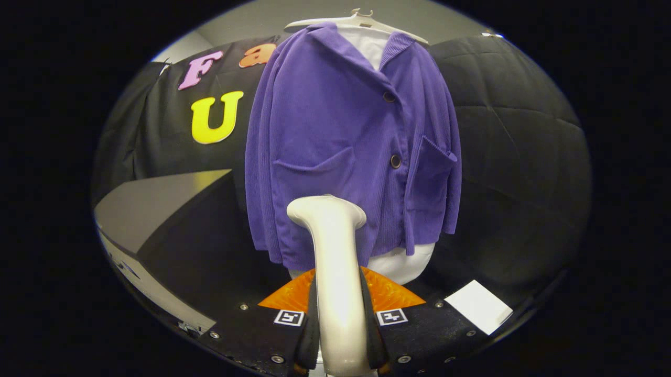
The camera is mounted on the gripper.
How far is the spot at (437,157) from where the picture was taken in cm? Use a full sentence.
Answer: The z-distance from the camera to the spot at (437,157) is 24.5 centimetres.
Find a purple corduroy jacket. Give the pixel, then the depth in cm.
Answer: (346,146), 26.6 centimetres
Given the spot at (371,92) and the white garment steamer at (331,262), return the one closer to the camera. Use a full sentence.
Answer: The spot at (371,92) and the white garment steamer at (331,262) differ in depth, and the closer of them is the white garment steamer at (331,262).
